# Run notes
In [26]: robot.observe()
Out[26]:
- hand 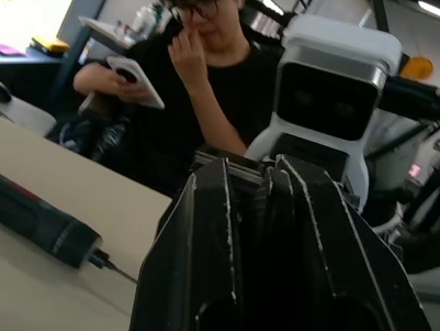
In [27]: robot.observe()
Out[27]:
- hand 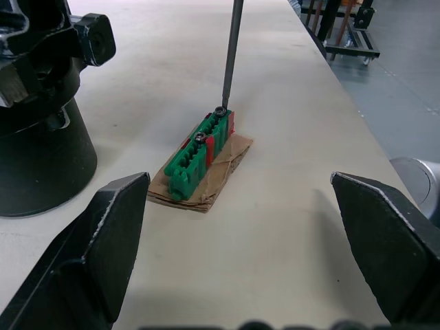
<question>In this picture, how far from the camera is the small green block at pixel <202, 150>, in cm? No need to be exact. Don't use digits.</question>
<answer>Ten centimetres</answer>
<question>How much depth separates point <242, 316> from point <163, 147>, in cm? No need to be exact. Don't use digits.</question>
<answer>Five centimetres</answer>
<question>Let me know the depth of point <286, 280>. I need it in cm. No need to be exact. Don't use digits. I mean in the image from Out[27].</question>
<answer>Eight centimetres</answer>
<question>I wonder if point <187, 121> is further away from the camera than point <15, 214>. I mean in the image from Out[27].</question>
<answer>Yes</answer>
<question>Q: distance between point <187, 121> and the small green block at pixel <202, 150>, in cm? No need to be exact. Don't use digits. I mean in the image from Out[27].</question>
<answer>Five centimetres</answer>
